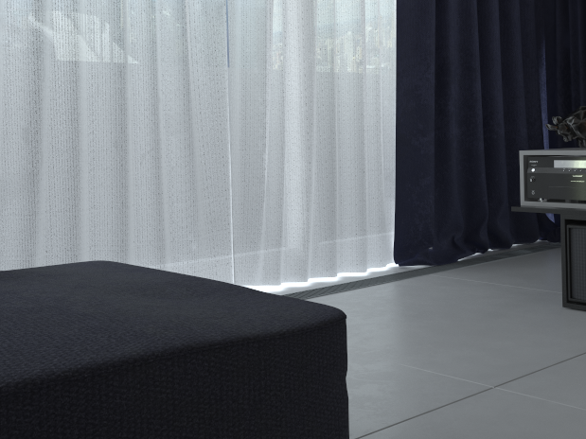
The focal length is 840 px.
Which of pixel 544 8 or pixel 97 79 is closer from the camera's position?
pixel 97 79

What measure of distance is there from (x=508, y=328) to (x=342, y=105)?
1.27 meters

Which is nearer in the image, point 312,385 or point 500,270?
point 312,385

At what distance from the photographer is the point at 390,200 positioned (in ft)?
11.8

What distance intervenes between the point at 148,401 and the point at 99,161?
167cm

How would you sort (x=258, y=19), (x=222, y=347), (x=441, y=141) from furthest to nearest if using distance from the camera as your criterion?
1. (x=441, y=141)
2. (x=258, y=19)
3. (x=222, y=347)

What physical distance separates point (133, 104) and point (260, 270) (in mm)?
791

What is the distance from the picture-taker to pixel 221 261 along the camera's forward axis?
2.97m

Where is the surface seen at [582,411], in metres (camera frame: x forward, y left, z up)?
(1.75, -0.59, -0.39)

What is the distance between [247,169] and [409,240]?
958 millimetres

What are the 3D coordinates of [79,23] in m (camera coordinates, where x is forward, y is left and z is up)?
(2.53, 0.66, 0.60)

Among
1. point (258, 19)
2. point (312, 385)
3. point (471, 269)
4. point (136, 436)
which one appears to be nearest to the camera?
point (136, 436)

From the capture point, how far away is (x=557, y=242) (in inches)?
167

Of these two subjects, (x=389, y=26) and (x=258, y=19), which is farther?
(x=389, y=26)

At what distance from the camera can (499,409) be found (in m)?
1.77

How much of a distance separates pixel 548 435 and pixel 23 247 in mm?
1556

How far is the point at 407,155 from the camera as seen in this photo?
3.60 m

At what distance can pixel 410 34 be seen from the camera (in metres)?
3.57

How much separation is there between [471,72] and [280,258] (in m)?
1.38

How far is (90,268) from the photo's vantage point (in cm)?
178

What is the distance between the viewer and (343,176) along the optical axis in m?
3.40

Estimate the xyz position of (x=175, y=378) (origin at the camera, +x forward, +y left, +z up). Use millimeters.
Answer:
(1116, 153, -206)

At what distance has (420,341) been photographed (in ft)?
7.69
